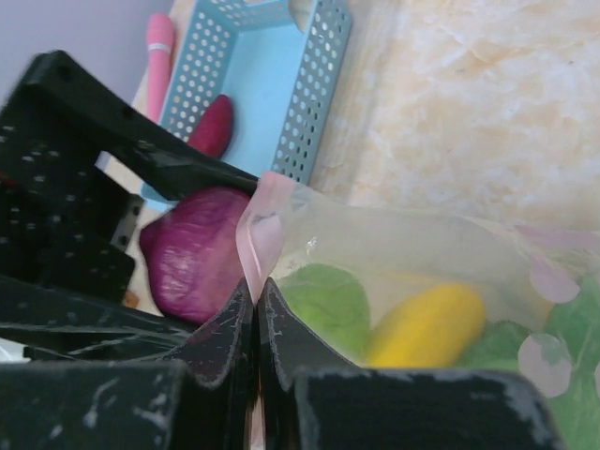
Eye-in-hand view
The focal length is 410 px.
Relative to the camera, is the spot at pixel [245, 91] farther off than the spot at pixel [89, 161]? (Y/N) Y
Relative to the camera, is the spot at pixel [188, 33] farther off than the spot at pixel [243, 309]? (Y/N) Y
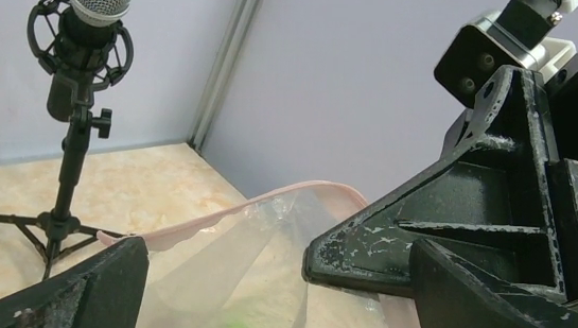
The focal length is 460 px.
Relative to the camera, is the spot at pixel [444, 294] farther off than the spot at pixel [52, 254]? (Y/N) N
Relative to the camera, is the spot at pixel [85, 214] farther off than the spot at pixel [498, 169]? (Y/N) Y
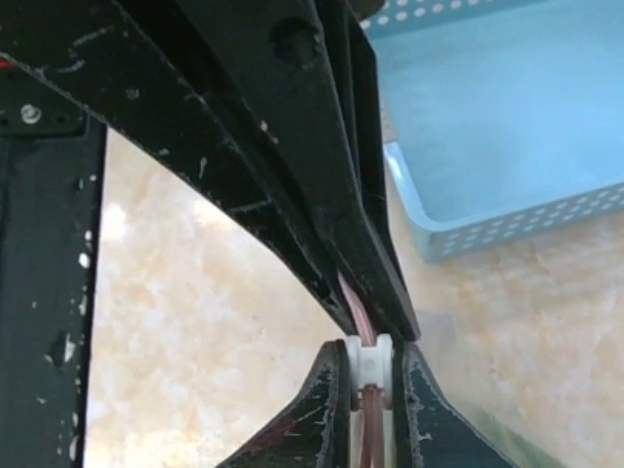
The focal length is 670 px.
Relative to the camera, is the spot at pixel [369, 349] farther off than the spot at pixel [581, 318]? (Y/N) N
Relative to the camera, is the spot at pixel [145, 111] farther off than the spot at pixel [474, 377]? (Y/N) N
